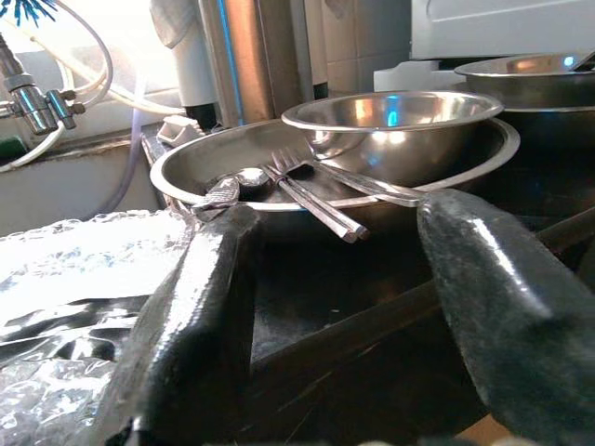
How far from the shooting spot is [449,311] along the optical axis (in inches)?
3.10

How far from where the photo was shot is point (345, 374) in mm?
128

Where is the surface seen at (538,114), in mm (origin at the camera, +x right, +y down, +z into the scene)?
(136, -57, 210)

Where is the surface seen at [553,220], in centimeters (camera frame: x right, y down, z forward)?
(11.5, 0.3, 16.6)

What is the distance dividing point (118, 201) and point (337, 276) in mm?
469

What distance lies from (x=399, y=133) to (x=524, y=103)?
117mm

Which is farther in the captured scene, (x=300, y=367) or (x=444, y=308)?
(x=300, y=367)

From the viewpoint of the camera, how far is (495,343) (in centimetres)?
6.2

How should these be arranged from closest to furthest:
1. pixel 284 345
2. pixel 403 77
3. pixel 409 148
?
1. pixel 284 345
2. pixel 409 148
3. pixel 403 77

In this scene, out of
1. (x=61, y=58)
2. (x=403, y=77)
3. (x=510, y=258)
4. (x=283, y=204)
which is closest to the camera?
(x=510, y=258)

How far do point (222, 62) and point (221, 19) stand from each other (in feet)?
0.125

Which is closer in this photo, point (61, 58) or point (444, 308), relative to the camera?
point (444, 308)

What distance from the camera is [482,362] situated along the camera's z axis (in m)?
0.066

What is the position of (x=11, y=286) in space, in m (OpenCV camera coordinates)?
(-0.093, 0.023, 0.120)

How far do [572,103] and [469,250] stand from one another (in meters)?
0.211

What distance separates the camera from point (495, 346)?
62 mm

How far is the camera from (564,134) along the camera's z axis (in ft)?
0.703

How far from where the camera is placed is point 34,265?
5.06 inches

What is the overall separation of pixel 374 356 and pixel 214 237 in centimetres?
8.4

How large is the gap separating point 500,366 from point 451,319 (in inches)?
0.66

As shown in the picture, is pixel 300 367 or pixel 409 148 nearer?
pixel 300 367

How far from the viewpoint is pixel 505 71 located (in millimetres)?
291

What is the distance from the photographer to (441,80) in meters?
0.476
